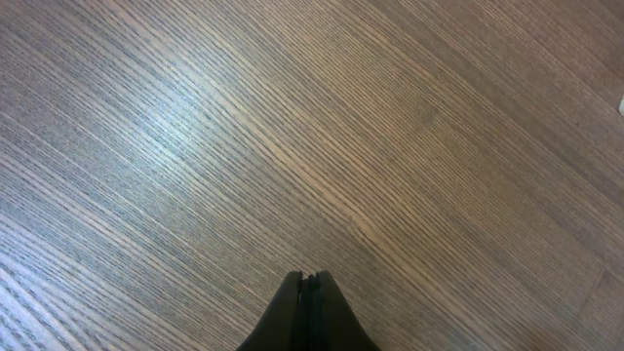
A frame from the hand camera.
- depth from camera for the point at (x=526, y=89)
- 8.8 inches
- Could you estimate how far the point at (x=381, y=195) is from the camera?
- 7.5 inches
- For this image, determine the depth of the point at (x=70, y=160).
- 6.2 inches
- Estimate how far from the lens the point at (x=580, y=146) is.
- 8.9 inches
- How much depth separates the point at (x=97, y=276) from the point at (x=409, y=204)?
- 1.5 inches
